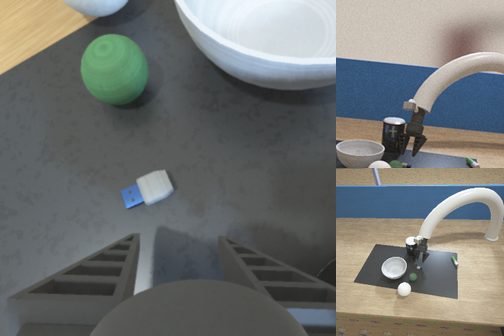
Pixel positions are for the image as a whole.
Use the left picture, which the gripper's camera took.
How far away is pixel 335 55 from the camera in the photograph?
0.561 feet

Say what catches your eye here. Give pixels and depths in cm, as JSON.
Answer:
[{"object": "USB stick", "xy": [148, 189], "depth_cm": 16.1}, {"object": "ball", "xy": [115, 69], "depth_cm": 15.4}]

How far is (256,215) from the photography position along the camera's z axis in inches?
6.13

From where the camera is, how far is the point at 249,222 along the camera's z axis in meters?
0.155

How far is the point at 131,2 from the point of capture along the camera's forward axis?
0.718 ft

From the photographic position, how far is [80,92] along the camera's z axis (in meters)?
0.199

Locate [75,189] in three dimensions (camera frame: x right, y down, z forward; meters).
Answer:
(-0.061, 0.014, 0.176)

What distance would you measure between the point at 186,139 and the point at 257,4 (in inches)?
4.42

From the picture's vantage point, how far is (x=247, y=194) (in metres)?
0.160

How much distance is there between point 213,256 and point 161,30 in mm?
166

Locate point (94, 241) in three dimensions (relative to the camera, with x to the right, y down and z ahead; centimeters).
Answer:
(-4.5, 4.5, 16.4)

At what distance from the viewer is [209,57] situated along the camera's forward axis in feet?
0.482

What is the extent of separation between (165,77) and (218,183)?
86 mm

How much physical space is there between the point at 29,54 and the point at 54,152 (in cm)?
9.5

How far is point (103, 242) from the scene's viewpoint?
0.536 feet

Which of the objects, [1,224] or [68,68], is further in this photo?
[68,68]
